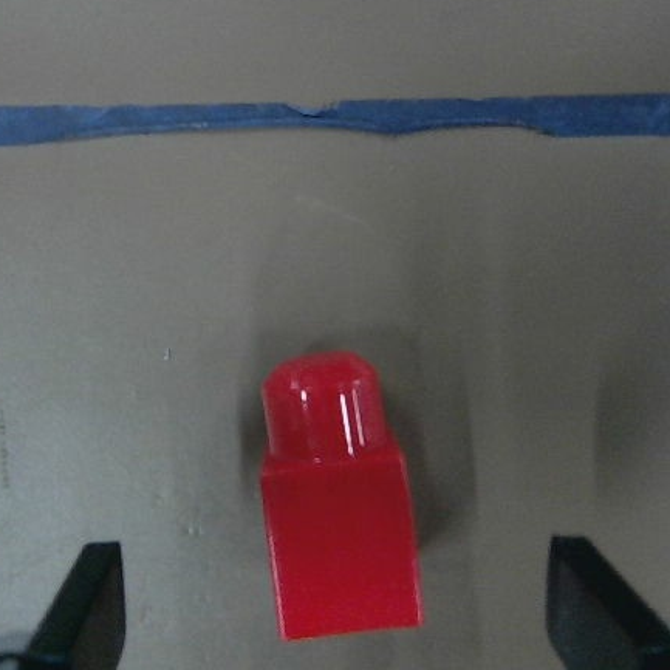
1. Estimate the camera's range to the red brick.
15.2 centimeters.
2. What does the red brick measure across?
3.1 centimeters.
3. Give me the longest visible dimension of the red brick.
6.0 centimeters.
